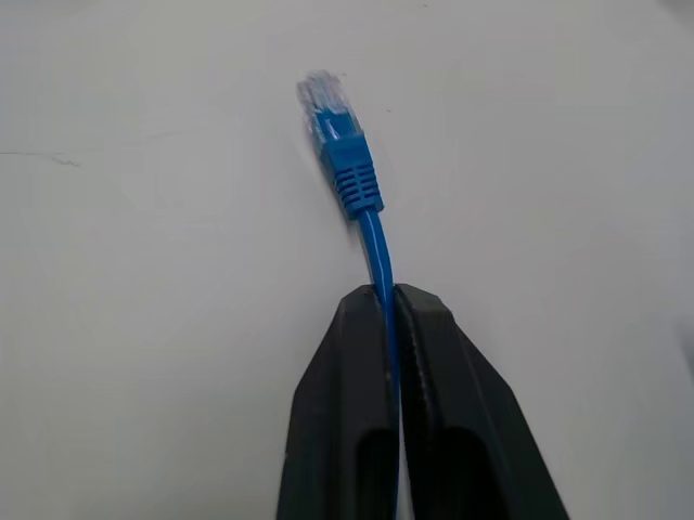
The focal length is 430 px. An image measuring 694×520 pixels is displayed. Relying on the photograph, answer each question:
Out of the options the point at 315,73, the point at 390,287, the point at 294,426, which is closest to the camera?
the point at 294,426

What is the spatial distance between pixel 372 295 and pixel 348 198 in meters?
0.031

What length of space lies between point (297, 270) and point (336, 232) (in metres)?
0.016

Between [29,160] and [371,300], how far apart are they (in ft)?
0.321

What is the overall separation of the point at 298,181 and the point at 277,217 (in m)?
0.013

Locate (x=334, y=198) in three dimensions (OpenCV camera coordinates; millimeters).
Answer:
(-2, -18, 121)

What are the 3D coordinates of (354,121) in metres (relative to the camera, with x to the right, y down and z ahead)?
(0.003, -0.038, 0.116)

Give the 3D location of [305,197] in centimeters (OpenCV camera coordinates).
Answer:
(-1.0, -1.8, 11.9)

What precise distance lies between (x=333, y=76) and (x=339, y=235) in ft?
0.188

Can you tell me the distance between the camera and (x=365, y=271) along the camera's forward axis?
0.370 ft

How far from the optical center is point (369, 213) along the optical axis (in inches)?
4.31

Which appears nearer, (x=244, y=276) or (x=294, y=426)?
(x=294, y=426)

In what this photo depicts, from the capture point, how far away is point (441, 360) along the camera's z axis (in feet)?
0.224

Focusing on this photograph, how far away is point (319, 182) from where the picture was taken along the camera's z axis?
0.401 feet

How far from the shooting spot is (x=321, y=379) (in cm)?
6.8

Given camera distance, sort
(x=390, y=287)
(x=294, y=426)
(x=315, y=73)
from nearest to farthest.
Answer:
(x=294, y=426) < (x=390, y=287) < (x=315, y=73)

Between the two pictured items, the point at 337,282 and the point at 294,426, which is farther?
the point at 337,282

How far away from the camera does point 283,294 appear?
0.106 metres

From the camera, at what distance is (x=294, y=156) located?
0.408 feet

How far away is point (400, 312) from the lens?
8.3cm

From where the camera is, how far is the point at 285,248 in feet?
0.367

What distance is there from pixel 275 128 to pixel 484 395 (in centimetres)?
9.6
